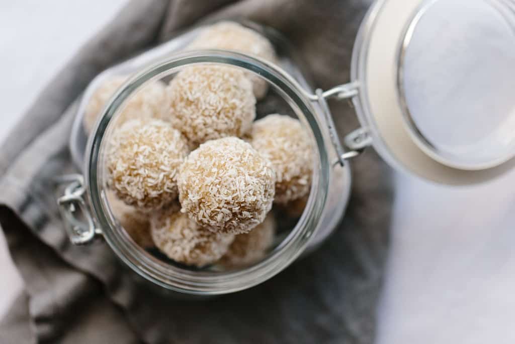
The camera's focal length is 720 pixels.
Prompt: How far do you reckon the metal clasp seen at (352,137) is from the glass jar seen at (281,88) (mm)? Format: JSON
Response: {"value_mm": 46}

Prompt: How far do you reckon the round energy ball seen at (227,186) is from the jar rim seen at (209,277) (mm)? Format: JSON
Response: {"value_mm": 59}

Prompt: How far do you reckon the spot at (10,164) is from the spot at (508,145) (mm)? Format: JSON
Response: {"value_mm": 249}

